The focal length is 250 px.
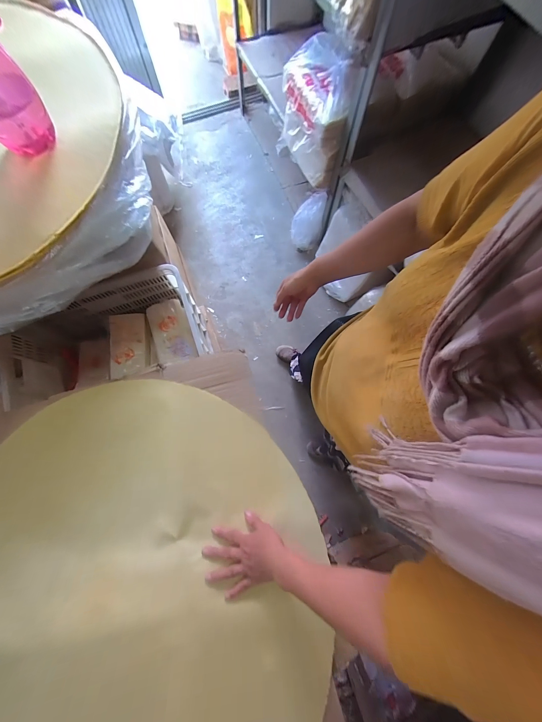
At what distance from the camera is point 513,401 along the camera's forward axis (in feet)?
0.491

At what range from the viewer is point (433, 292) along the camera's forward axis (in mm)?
235

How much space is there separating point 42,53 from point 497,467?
113.0cm

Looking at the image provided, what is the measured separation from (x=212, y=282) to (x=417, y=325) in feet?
4.680

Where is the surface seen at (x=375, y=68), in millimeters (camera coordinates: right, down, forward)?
(304, -850, 720)

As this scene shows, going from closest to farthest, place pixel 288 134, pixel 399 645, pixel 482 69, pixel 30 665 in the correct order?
pixel 399 645 → pixel 30 665 → pixel 482 69 → pixel 288 134

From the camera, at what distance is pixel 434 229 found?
30.2 centimetres

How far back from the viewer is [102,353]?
1088mm

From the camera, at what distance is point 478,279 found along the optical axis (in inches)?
5.56

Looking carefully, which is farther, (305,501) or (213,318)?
(213,318)

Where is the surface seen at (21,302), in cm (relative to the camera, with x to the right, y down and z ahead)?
(-54.3, -12.8, 54.1)

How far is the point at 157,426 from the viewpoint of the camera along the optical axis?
60.2cm

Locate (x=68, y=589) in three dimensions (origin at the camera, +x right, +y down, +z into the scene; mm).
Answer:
(-380, 428, 466)

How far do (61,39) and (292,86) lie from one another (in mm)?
791

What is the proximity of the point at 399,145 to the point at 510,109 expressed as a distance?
0.378 meters

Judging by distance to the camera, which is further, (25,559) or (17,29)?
(17,29)

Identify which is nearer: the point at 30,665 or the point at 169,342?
the point at 30,665

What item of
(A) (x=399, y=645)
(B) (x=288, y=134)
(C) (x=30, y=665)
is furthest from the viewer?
(B) (x=288, y=134)

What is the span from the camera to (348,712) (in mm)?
883

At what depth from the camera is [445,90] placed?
2.893 ft

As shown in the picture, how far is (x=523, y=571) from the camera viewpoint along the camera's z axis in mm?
113

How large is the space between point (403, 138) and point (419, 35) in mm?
285

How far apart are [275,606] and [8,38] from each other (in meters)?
1.315
